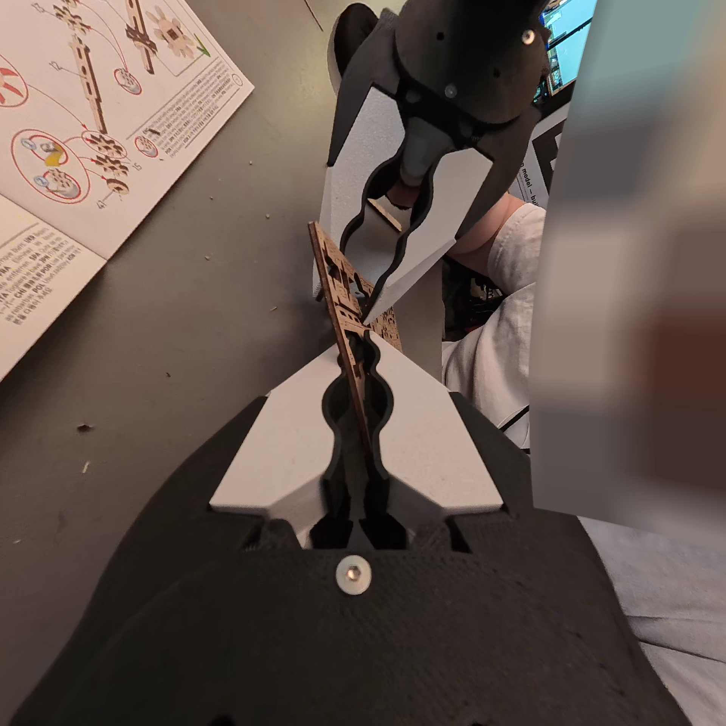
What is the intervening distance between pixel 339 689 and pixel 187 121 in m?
0.218

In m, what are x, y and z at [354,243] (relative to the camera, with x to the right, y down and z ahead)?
(-0.007, -0.100, 0.254)

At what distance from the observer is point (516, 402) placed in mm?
335

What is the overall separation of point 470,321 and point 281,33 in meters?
2.151

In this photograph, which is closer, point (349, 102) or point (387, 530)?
point (349, 102)

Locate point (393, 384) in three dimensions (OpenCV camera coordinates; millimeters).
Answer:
(10, 7, 99)

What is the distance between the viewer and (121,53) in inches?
5.30

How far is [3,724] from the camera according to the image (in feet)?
0.280

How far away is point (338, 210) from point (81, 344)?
4.73 inches

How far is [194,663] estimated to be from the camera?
4.1 cm

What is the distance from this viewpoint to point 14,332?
0.285ft

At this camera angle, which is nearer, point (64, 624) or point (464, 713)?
point (464, 713)

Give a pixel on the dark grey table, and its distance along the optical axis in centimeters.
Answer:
(157, 353), 12.9 centimeters

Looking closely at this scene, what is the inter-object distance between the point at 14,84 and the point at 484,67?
0.186 meters

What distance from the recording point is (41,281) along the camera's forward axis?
0.310 feet

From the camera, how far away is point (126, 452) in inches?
4.56

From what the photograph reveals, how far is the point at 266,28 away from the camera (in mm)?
210

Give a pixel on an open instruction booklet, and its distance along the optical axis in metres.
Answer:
(118,118), 0.130 metres

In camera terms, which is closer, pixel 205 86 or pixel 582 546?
pixel 582 546
